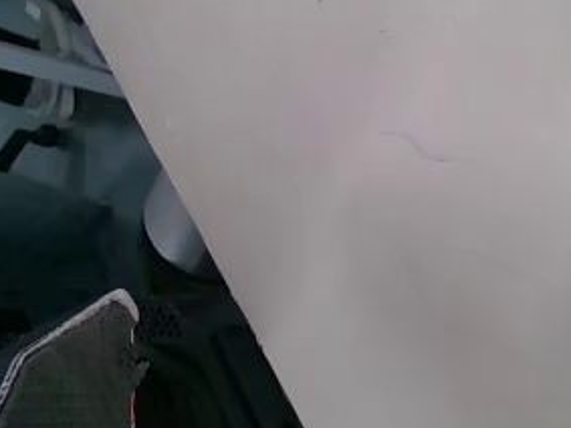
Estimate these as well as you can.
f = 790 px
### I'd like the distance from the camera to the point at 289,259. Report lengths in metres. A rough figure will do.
0.16

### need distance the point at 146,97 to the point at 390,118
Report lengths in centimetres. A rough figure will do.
8

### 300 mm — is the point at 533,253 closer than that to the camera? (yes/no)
Yes.

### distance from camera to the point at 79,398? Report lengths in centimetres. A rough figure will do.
9

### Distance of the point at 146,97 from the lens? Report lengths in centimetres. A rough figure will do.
20

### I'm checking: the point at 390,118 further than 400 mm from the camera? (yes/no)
No.

